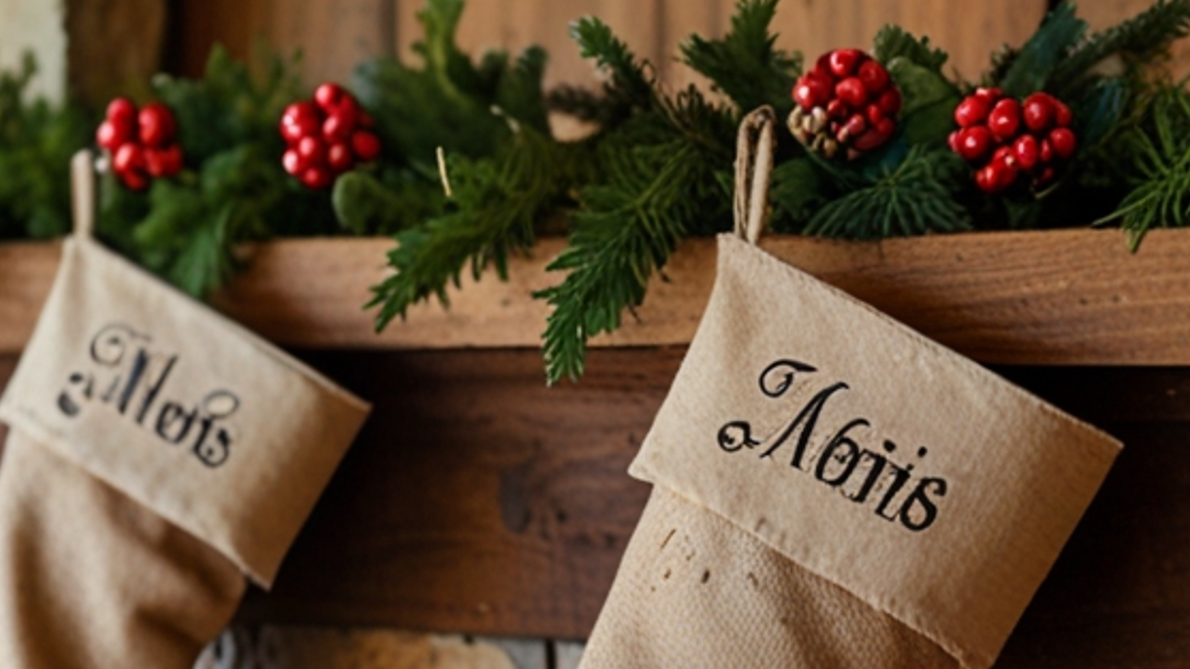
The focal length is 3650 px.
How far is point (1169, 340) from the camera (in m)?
1.436
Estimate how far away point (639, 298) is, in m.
1.507
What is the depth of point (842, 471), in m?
1.453
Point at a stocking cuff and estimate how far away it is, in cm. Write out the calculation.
Pixel: (870, 454)
Endpoints: (695, 347), (1054, 561)
Span in the image = √((1054 − 695)² + (561 − 347)²) = 418 px
Physical span ≈ 16.6 cm
Distance = focal length × physical span / span in the image = 3650 × 16.6 / 418 = 145.0 cm
